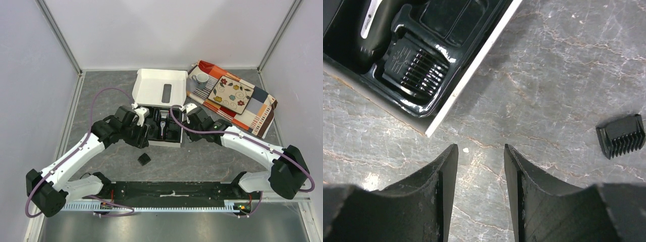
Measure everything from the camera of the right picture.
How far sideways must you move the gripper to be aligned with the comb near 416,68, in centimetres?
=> left 5.9 cm
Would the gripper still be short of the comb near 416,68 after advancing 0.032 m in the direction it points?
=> yep
